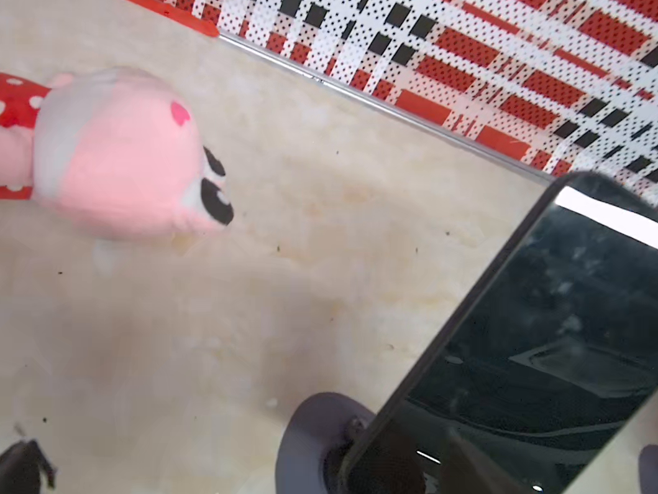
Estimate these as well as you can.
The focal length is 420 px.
Depth comparison of the point at 301,92 and the point at 55,419: the farther is the point at 301,92.
Depth comparison of the point at 332,279 and the point at 560,394: the farther is the point at 332,279.
Depth comparison of the point at 522,139 and the point at 350,308: the farther is the point at 522,139.
Measured point to point, the point at 522,139 and the point at 55,419 are 58.8 cm apart.
